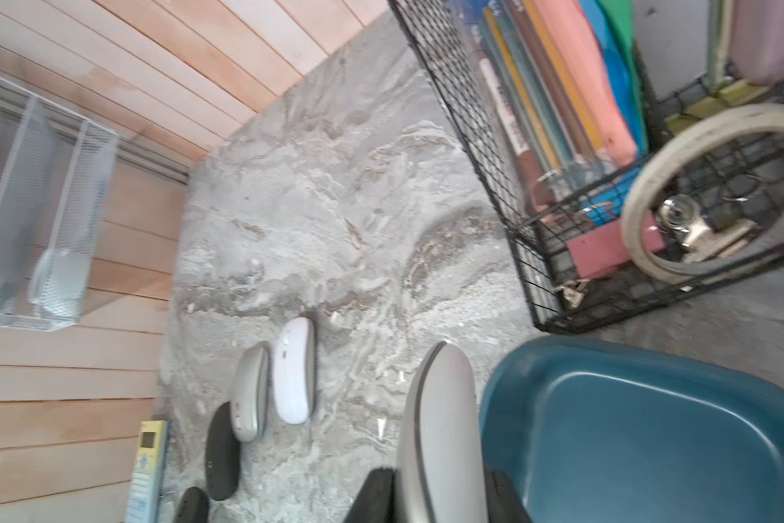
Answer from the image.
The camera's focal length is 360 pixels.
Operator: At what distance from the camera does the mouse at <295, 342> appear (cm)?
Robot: Approx. 40.4 cm.
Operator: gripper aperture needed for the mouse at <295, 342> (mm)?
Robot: Approx. 50 mm.
